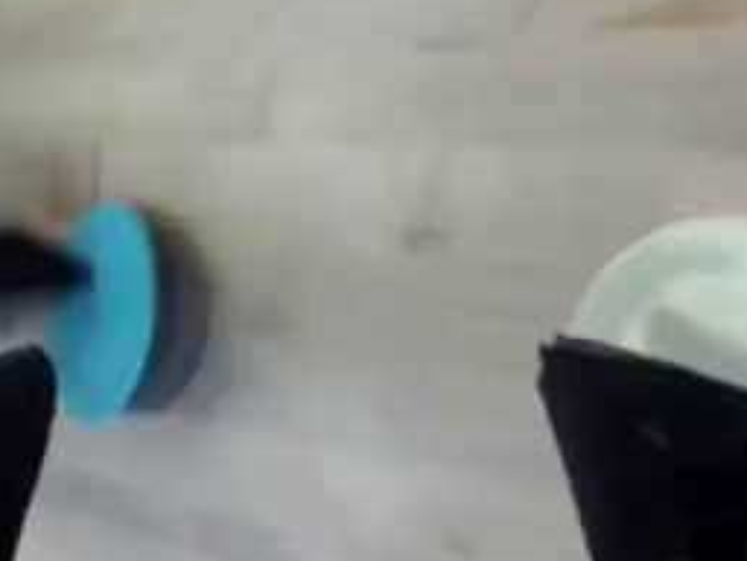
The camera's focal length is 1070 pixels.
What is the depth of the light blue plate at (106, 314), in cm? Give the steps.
Actual size ~ 10.9 cm
Edge pixels: (89, 422), (120, 205)
Size in the image = sqrt((120 - 89)**2 + (422 - 205)**2) = 219 px
Distance = focal length * actual size / size in the image = 1070 * 10.9 / 219 = 53.3 cm
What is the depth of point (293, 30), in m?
0.495
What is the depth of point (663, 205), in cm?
38.9
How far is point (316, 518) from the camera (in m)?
0.479
